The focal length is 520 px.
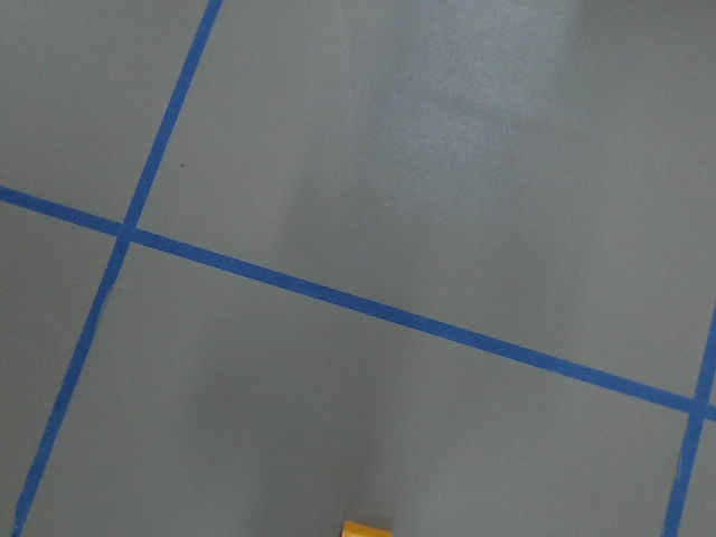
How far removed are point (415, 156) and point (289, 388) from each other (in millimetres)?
181

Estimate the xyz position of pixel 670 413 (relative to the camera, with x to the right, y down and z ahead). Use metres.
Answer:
(0.202, 0.095, 0.335)

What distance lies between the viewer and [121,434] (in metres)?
0.34

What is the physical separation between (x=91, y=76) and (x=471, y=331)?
328mm

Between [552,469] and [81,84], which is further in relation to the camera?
[81,84]

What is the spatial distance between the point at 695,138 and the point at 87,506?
18.89 inches

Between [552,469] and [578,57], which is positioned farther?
[578,57]

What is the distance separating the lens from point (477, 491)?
0.33m

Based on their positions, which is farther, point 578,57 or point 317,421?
point 578,57

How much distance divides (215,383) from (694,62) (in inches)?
15.83

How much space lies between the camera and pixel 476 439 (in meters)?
0.34

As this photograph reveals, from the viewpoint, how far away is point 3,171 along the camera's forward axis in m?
0.37

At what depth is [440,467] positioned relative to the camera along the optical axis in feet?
1.10

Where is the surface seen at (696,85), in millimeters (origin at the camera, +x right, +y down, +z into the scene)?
(237, -128, 363)

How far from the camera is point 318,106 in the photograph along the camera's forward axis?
369 millimetres

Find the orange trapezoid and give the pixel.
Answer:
[364,528]

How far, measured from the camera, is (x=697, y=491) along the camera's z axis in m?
0.33

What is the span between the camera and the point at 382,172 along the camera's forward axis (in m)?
0.36
